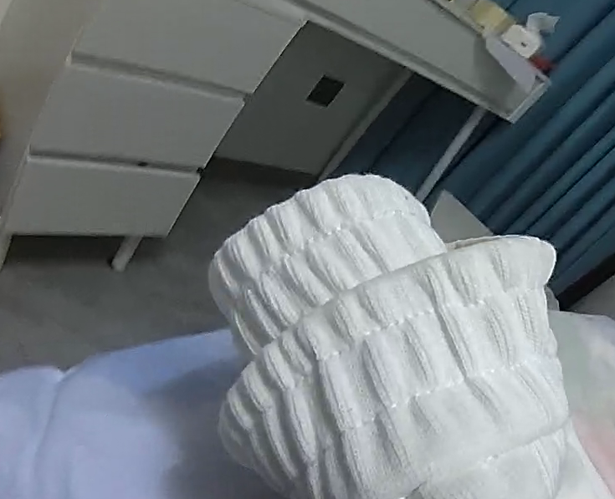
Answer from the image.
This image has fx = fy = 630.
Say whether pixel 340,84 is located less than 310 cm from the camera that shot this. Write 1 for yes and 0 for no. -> 1
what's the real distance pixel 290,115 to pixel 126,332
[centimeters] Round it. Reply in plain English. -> Around 94 cm.
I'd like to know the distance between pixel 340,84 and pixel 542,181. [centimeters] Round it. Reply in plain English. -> My estimate is 69 cm.
